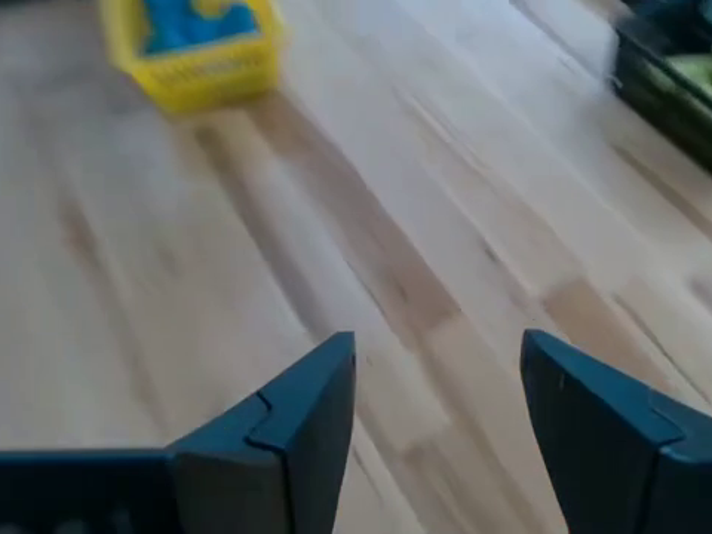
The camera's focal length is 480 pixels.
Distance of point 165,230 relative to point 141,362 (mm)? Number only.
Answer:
90
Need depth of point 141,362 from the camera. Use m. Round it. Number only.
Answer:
0.29
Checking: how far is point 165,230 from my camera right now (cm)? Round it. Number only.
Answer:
33
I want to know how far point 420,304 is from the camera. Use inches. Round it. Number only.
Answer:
12
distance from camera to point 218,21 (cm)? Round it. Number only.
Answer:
38
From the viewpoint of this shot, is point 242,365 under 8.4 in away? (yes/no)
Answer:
no
